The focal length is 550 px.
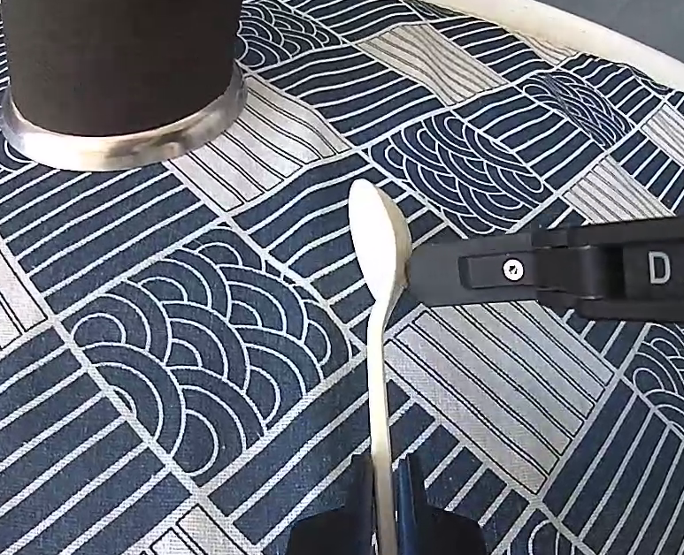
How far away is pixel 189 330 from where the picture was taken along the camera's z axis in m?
0.17

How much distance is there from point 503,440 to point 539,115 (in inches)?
8.66

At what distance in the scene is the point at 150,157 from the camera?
0.689ft

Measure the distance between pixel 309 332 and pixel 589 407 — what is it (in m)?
0.11

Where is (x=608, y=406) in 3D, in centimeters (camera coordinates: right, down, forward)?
(10.3, 4.9, 18.9)

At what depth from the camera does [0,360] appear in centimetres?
14.7

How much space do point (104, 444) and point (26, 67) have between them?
147mm

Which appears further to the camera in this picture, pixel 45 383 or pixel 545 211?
pixel 545 211

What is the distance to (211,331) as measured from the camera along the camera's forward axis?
17.1 cm

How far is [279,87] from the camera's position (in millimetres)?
261

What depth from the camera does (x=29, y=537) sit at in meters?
0.12

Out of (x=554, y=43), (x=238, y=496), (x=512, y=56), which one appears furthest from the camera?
(x=554, y=43)

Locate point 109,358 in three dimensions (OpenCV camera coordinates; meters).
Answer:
(-0.072, 0.023, 0.157)

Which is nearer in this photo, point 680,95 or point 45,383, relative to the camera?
point 45,383

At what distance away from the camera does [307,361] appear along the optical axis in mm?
172

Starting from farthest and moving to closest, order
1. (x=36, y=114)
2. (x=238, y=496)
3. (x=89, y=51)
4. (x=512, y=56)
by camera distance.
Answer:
(x=512, y=56)
(x=36, y=114)
(x=89, y=51)
(x=238, y=496)

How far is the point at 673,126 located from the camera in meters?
0.37

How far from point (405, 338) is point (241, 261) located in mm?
64

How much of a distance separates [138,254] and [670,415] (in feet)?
0.72

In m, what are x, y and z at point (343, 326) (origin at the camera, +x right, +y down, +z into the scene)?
(0.001, 0.016, 0.184)

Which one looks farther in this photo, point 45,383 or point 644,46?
point 644,46

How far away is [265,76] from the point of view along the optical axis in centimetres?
26.5

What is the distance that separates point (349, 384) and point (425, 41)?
24.5 centimetres
